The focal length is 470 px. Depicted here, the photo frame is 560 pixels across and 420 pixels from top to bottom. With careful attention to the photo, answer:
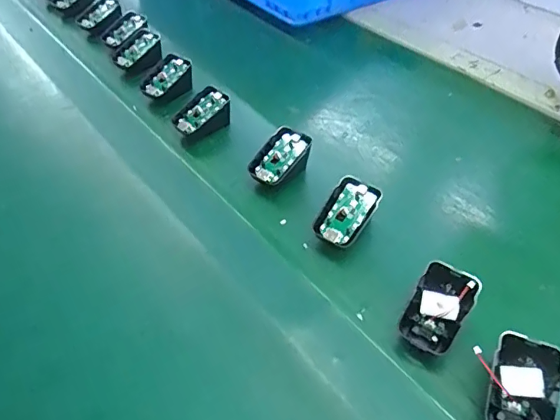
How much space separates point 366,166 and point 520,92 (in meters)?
0.277

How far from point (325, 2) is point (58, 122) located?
0.454m

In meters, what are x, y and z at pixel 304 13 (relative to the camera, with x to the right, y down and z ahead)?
(0.039, -0.312, 0.747)

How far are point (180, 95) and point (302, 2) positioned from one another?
0.267 meters

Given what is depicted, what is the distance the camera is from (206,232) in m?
0.475

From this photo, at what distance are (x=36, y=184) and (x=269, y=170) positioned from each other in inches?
10.08

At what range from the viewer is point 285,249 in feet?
1.460

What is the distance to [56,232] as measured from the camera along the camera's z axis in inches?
18.38

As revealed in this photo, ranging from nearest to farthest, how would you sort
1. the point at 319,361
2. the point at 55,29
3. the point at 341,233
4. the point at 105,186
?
the point at 319,361 → the point at 341,233 → the point at 105,186 → the point at 55,29

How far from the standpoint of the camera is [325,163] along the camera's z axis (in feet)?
1.770

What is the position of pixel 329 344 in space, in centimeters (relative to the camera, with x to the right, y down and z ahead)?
(3.9, 10.7, 37.2)

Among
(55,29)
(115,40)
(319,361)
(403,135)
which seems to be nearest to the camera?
(319,361)

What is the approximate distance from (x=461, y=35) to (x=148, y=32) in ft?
1.616

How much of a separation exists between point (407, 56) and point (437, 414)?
554 mm

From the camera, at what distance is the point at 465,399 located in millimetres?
369

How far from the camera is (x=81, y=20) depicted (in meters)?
0.752

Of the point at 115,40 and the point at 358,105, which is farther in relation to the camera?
the point at 115,40

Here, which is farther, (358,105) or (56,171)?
(358,105)

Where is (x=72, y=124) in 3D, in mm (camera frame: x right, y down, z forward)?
(-254, -104, 576)

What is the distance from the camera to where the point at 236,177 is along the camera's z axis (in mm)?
516

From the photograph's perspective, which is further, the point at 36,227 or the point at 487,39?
the point at 487,39

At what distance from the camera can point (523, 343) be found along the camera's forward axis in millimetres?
338

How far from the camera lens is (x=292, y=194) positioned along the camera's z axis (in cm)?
51.0
